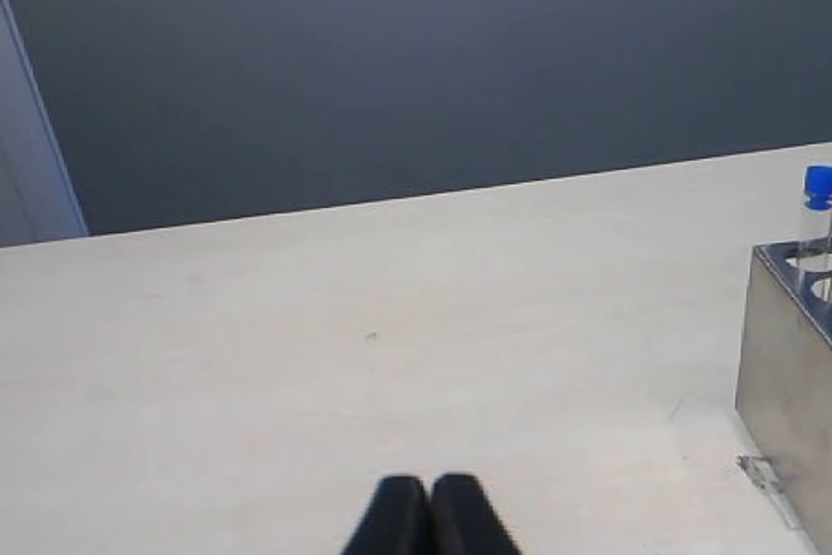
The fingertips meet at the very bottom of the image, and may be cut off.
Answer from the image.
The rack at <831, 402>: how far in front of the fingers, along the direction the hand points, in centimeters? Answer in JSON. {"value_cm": 21.0}
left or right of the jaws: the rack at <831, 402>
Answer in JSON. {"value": "right"}
